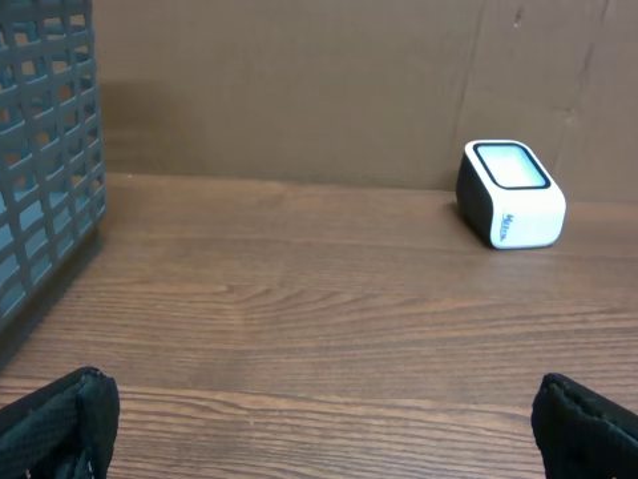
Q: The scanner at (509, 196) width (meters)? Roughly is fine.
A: Best guess: 0.12 m.
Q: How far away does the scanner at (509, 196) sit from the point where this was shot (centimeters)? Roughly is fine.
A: The scanner at (509, 196) sits about 47 cm away.
